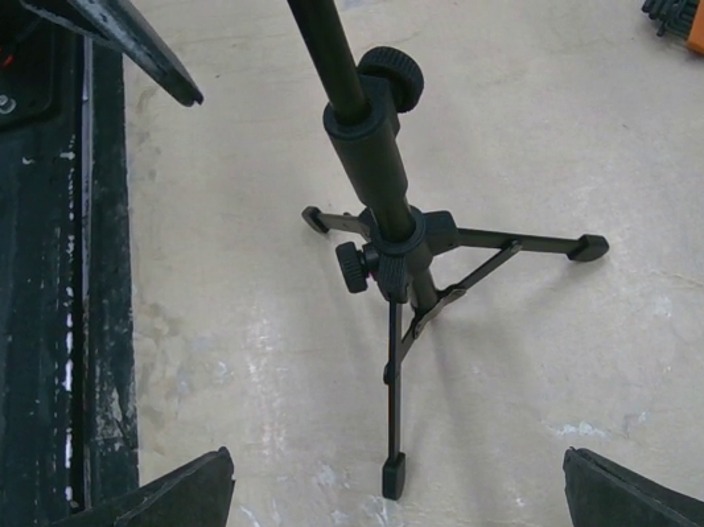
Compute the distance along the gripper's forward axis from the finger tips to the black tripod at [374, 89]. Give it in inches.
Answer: 3.4
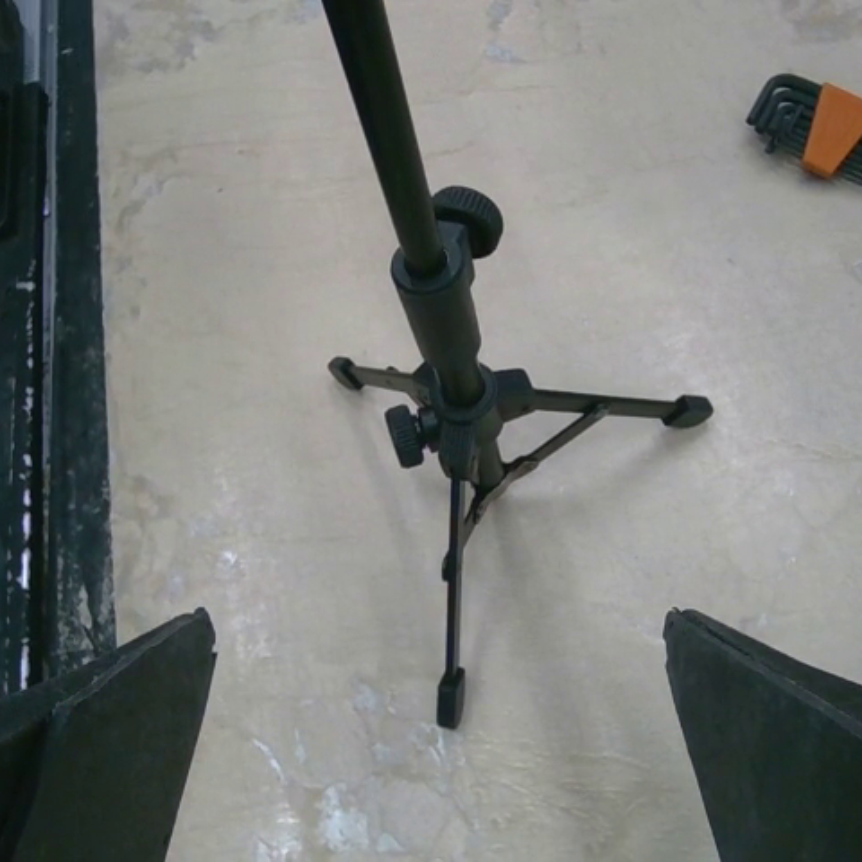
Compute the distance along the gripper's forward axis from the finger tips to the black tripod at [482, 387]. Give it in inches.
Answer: 4.3
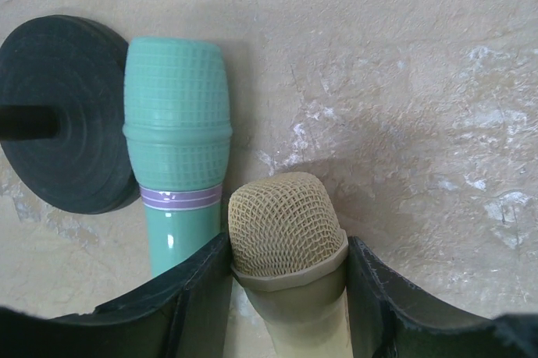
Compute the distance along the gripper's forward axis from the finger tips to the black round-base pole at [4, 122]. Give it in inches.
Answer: 1.6
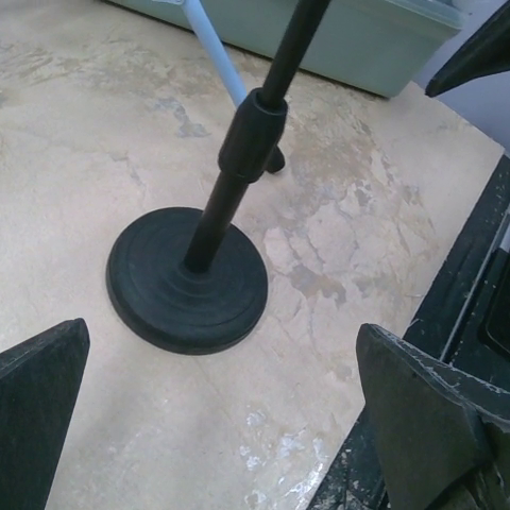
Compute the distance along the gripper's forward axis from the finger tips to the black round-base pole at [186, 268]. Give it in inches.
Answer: 4.4
